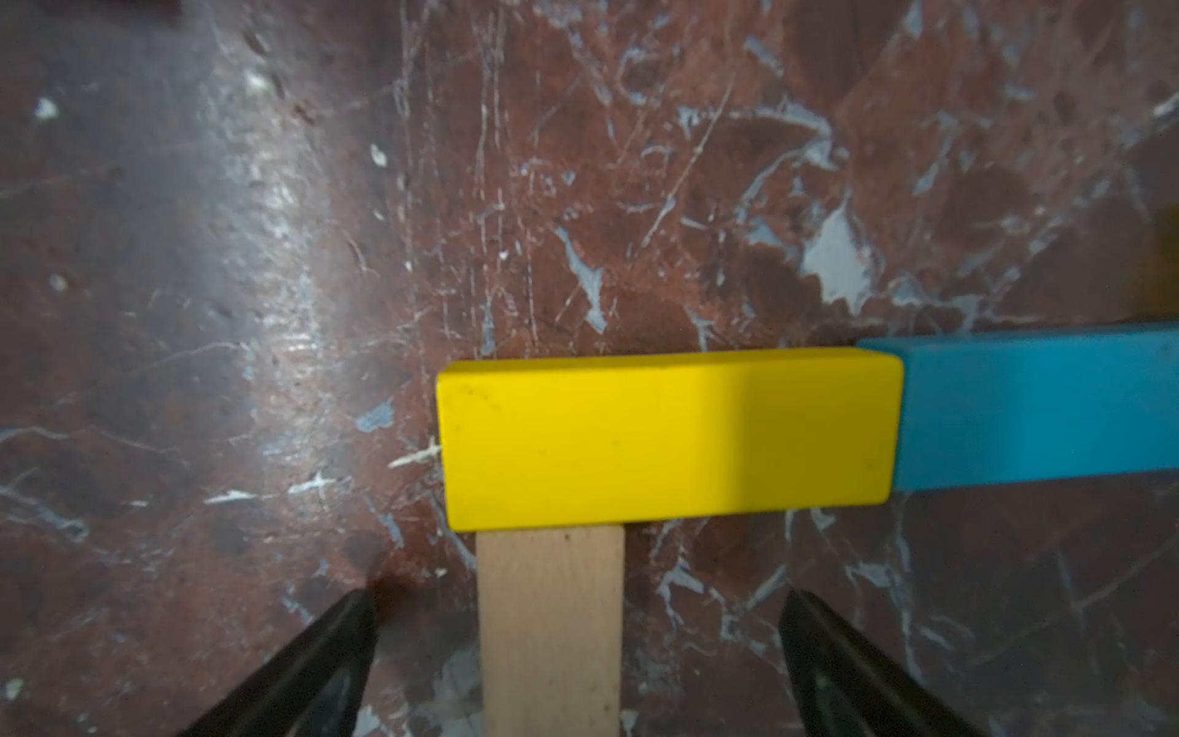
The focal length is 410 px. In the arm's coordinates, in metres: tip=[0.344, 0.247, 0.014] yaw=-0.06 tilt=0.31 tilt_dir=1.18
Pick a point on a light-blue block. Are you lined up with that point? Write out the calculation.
Light-blue block: at (1038, 405)
Spot straight below the gripper: (579, 606)
Offset right in the image ≈ 0.094 m
Offset up in the image ≈ 0.046 m
Image right, in the arm's axes = (cos(yaw), sin(yaw)) = (cos(-0.06), sin(-0.06)) = (0.998, -0.060)
Image up, in the arm's axes = (-sin(yaw), cos(yaw)) = (0.060, 0.998)
Move = offset right × image right + offset up × image up = 0.094 × (0.998, -0.060) + 0.046 × (0.060, 0.998) = (0.097, 0.040) m
Goal = tip + move = (0.344, 0.247) + (0.097, 0.040) = (0.441, 0.287) m
Length of the move = √(0.097² + 0.040²) = 0.105 m
Lined up (within 0.02 m)? 0.105 ≥ 0.02, so no
